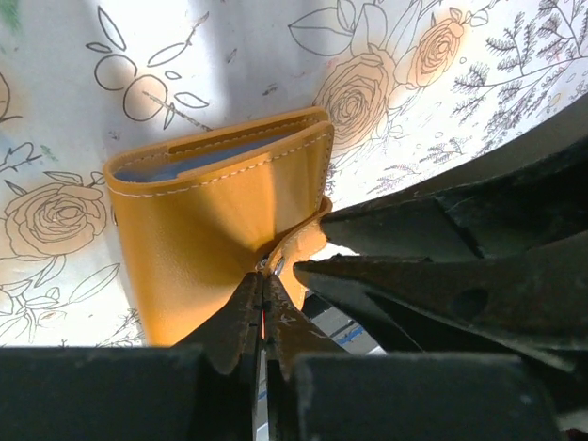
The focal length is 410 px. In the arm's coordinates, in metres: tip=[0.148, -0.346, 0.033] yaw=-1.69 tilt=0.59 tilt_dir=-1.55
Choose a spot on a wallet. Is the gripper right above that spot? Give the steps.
Wallet: at (219, 201)
Where the gripper would land: (231, 243)
Gap right in the image ~ -0.011 m
Gap up in the image ~ 0.039 m
Image right, in the arm's axes = (cos(yaw), sin(yaw)) = (cos(-1.69), sin(-1.69)) = (-0.119, -0.993)
Image up, in the arm's axes = (-sin(yaw), cos(yaw)) = (0.993, -0.119)
Move = gap right * image right + gap up * image up = -0.011 * (-0.119, -0.993) + 0.039 * (0.993, -0.119) = (0.040, 0.006) m
New position = tip + move = (0.148, -0.346) + (0.040, 0.006) = (0.188, -0.340) m
Distance to move = sqrt(0.040**2 + 0.006**2) = 0.040 m
Lined up (within 0.02 m)? 0.040 >= 0.02, so no
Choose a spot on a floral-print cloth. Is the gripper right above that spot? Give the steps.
Floral-print cloth: at (23, 86)
Where the gripper would land: (231, 243)
Gap right in the image ~ -0.047 m
Gap up in the image ~ 0.079 m
Image right, in the arm's axes = (cos(yaw), sin(yaw)) = (cos(-1.69), sin(-1.69)) = (-0.119, -0.993)
Image up, in the arm's axes = (-sin(yaw), cos(yaw)) = (0.993, -0.119)
Move = gap right * image right + gap up * image up = -0.047 * (-0.119, -0.993) + 0.079 * (0.993, -0.119) = (0.084, 0.037) m
New position = tip + move = (0.148, -0.346) + (0.084, 0.037) = (0.232, -0.309) m
Distance to move = sqrt(0.084**2 + 0.037**2) = 0.092 m
Lined up (within 0.02 m)? 0.092 >= 0.02, so no
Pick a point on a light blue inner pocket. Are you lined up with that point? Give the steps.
Light blue inner pocket: at (164, 173)
Where the gripper would land: (231, 243)
Gap right in the image ~ -0.022 m
Gap up in the image ~ 0.047 m
Image right, in the arm's axes = (cos(yaw), sin(yaw)) = (cos(-1.69), sin(-1.69)) = (-0.119, -0.993)
Image up, in the arm's axes = (-sin(yaw), cos(yaw)) = (0.993, -0.119)
Move = gap right * image right + gap up * image up = -0.022 * (-0.119, -0.993) + 0.047 * (0.993, -0.119) = (0.049, 0.016) m
New position = tip + move = (0.148, -0.346) + (0.049, 0.016) = (0.197, -0.330) m
Distance to move = sqrt(0.049**2 + 0.016**2) = 0.052 m
Lined up (within 0.02 m)? 0.052 >= 0.02, so no
